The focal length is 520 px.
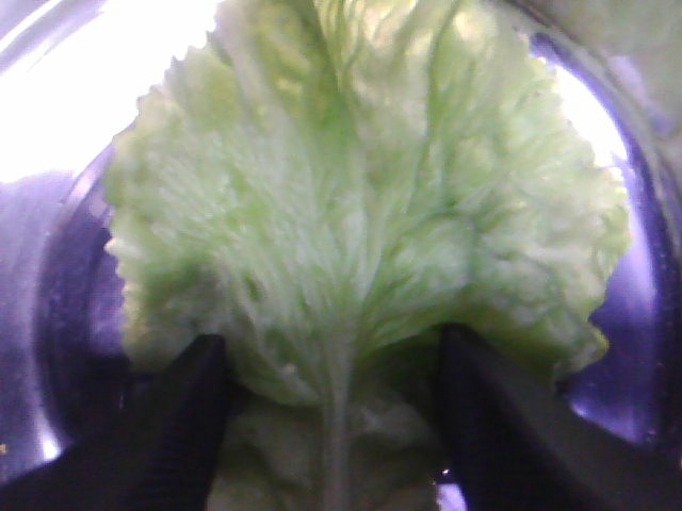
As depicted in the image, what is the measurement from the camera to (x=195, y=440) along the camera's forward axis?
0.101 meters

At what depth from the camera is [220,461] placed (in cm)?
11.1

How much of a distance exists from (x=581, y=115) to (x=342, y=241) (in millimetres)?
64

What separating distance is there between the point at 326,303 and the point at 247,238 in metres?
0.020

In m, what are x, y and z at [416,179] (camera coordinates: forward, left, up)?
(0.104, -0.017, 0.011)

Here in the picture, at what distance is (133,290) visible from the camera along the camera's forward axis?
0.357 feet

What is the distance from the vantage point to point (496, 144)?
10.3cm

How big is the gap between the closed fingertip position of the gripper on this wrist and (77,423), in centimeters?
7.4

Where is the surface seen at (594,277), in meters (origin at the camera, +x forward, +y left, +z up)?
(0.105, -0.052, -0.009)

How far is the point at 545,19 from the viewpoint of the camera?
11.6 cm

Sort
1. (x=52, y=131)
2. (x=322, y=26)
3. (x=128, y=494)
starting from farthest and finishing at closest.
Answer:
(x=52, y=131) > (x=322, y=26) > (x=128, y=494)

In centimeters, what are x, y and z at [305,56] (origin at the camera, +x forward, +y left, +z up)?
(10.0, 0.5, 3.3)

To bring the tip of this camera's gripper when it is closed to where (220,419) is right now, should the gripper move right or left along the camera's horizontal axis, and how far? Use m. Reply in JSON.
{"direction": "left", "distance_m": 0.025}

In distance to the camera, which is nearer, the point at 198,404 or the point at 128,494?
the point at 128,494

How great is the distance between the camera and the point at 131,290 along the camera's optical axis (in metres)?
0.109

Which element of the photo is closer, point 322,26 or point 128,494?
point 128,494

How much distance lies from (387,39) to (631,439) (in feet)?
0.451

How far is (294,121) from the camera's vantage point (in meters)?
0.101

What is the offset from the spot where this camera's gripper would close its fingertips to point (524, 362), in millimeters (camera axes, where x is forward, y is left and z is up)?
(5, -46, 0)

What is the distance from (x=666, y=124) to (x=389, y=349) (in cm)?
7.8

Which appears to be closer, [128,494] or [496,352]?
[128,494]

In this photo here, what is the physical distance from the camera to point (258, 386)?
4.23 inches

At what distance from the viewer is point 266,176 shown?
4.03 inches

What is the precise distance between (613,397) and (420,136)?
75 millimetres

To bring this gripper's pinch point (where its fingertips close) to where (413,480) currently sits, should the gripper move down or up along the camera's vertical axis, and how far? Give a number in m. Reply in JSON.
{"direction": "down", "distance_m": 0.018}

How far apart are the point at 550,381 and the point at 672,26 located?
0.080 m

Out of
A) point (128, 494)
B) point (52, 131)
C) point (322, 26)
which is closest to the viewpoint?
point (128, 494)
